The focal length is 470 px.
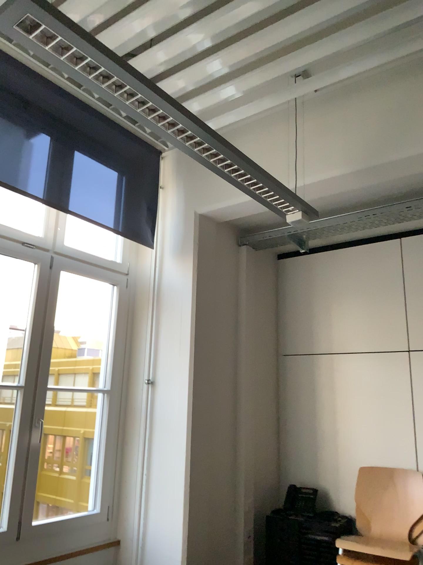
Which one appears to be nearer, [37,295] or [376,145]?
[376,145]

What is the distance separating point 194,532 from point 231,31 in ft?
8.96

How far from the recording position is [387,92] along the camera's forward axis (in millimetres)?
2535

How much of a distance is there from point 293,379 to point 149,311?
1.29 metres

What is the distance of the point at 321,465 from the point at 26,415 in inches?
82.0

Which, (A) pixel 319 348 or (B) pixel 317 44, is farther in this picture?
(A) pixel 319 348

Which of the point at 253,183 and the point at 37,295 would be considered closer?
the point at 253,183

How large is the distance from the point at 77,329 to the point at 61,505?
4.19 ft

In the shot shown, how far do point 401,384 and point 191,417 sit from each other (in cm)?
145

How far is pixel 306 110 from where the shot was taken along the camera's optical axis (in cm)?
282

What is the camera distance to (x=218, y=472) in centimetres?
308

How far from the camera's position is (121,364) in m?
3.22

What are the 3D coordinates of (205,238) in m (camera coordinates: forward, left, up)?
(3.32, 0.04, 0.27)

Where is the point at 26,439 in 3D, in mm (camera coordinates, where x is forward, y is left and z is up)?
(2512, 984, -868)

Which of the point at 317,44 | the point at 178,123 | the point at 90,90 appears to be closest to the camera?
the point at 90,90

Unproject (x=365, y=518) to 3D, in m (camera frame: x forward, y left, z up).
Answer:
(3.00, -0.99, -1.54)

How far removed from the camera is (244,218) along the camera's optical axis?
3.36m

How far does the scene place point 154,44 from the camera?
220 cm

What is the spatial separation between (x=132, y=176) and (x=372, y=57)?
1.88 m

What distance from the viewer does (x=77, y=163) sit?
3305 millimetres

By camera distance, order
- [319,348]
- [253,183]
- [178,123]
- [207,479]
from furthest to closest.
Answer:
[319,348], [207,479], [253,183], [178,123]

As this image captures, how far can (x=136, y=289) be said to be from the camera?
10.8 ft

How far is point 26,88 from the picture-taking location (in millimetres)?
2834
